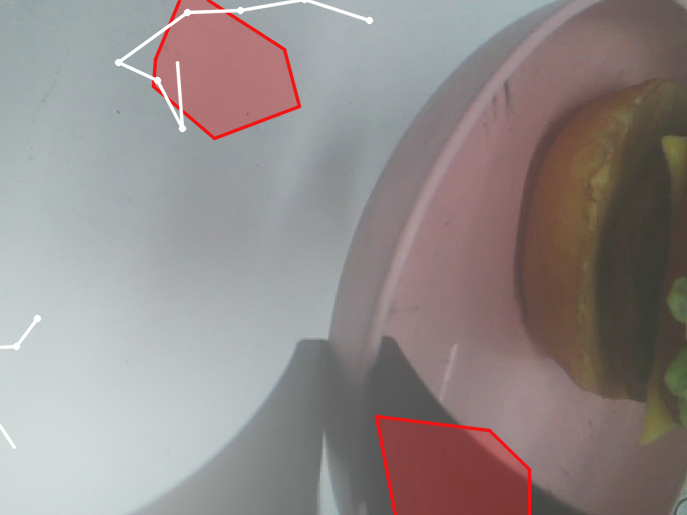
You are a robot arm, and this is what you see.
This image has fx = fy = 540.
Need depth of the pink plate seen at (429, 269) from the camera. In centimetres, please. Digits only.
14.5
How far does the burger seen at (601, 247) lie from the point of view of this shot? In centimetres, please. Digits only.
14.7
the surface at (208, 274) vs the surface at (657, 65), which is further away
surface at (208, 274)
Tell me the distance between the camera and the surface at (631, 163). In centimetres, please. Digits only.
14.7
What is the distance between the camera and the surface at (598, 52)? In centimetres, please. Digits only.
15.4
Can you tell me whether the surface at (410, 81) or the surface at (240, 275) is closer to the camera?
surface at (240, 275)
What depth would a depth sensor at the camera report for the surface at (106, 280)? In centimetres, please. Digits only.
21.8
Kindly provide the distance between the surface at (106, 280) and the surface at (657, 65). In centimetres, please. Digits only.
20.9
